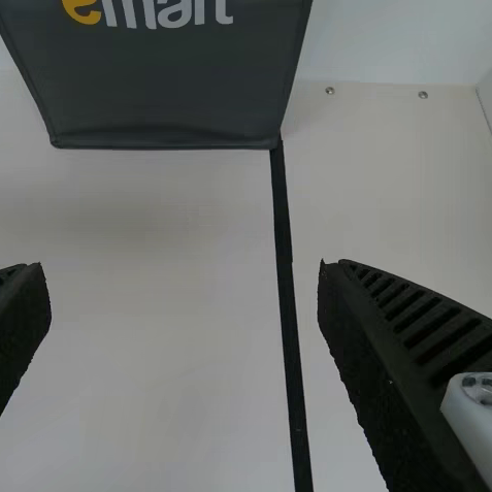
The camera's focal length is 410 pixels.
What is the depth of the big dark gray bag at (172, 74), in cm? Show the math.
True size ≈ 28.4 cm
Opposite edges: (23, 74), (293, 74)
Size in the image = 293 - 23 = 270 px
Depth = focal length × true size / size in the image = 410 × 28.4 / 270 = 43.1 cm
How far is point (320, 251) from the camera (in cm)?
48.0
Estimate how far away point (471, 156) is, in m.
0.55
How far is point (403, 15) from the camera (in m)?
0.51
